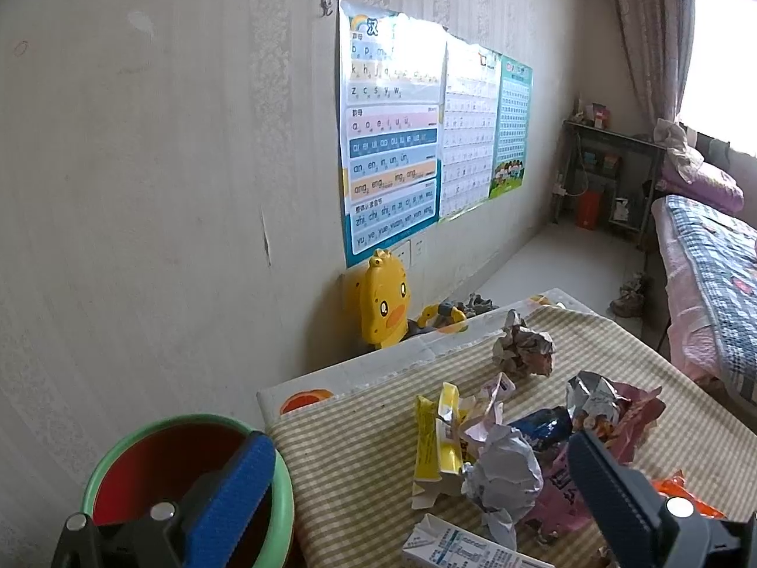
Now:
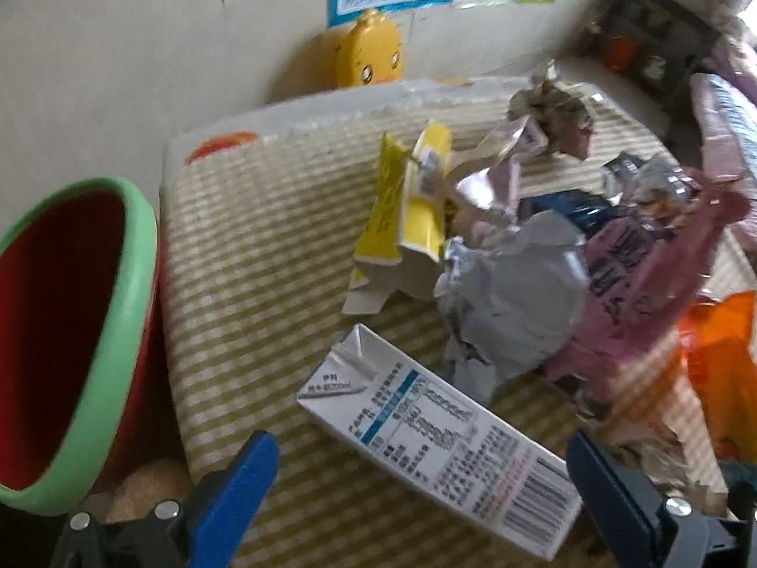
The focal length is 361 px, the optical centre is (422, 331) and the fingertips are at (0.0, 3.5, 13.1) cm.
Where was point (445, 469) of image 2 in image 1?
out of view
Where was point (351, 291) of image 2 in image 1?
[414, 496]
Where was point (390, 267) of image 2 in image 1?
[435, 482]
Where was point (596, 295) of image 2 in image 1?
[558, 488]
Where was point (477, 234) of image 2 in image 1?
[480, 457]
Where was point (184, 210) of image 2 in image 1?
[293, 448]
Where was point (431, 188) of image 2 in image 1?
[451, 434]
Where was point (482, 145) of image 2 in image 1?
[476, 404]
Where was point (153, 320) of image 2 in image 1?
[295, 517]
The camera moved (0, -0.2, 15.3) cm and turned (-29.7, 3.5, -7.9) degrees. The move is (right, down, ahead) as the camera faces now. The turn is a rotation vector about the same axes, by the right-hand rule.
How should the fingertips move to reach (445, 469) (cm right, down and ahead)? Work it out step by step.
Same point in image 1: out of view, so can't triangulate
Depth by eye ≈ 11.4 cm
Right of the camera ≈ 0.8 cm
Down from the camera ≈ 4.6 cm
From the fingertips = (right, down, depth) - fingertips = (0.8, 4.6, 11.4) - (0.0, 3.5, 13.1) = (0.8, 1.1, -1.7) cm
If I closed now, would that point be between the fingertips? yes
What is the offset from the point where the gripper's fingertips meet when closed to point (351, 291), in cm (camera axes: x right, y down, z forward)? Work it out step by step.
Same point in image 1: (414, 496)
Lens distortion: too large to triangulate
Depth by eye ≈ 18.7 cm
Right of the camera = (x - centre x) · depth / focal length = (351 - 422) · 18.7 / 361 = -3.7 cm
Down from the camera = (y - centre y) · depth / focal length = (291 - 331) · 18.7 / 361 = -2.1 cm
From the fingertips = (right, down, depth) - fingertips = (-3.7, -2.1, 18.7) - (0.0, 3.5, 13.1) = (-3.7, -5.6, 5.6) cm
If I closed now, would that point be between the fingertips? no
